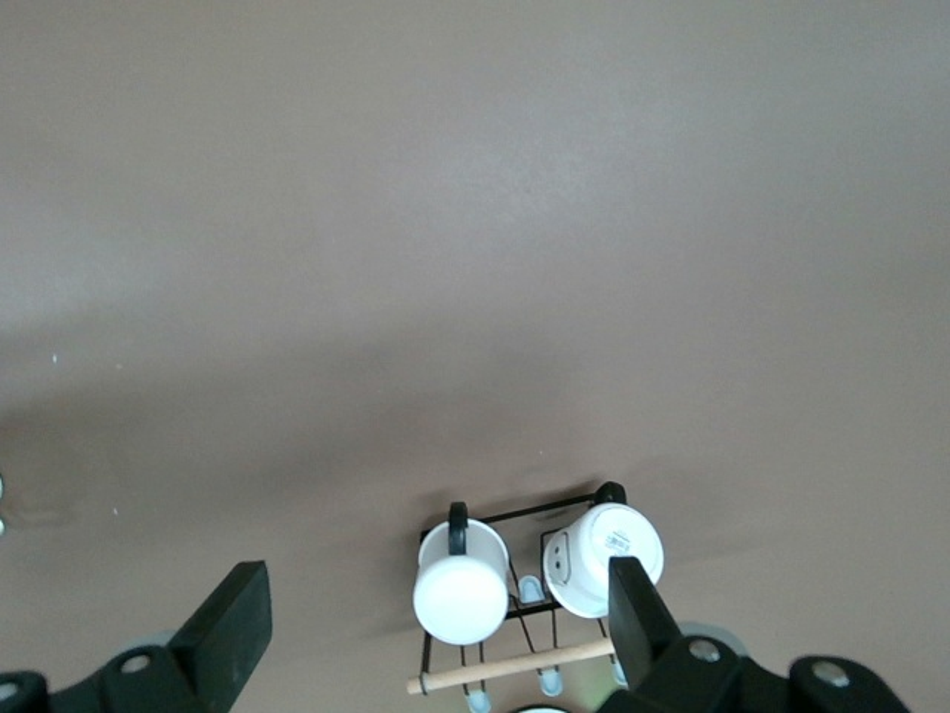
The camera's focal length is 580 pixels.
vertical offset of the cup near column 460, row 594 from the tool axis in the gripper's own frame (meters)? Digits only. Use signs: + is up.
-0.191

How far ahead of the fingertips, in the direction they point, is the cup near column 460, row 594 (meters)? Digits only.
0.330

